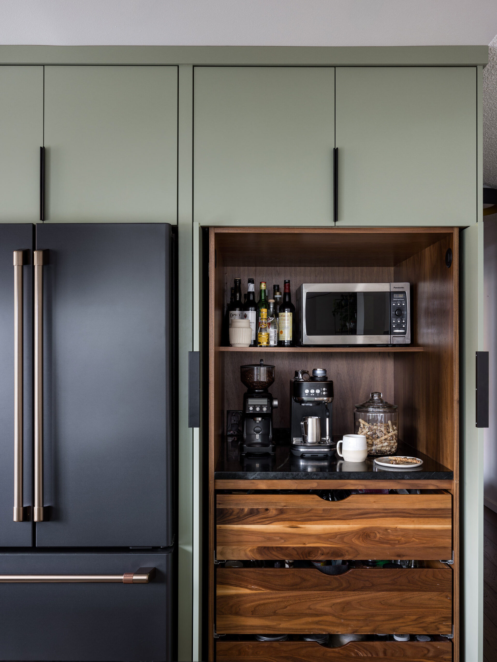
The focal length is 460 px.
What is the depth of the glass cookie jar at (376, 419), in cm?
201.2
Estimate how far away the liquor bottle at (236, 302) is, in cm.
219.7
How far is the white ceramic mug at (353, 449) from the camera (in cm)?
183.5
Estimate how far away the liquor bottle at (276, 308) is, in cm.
221.7
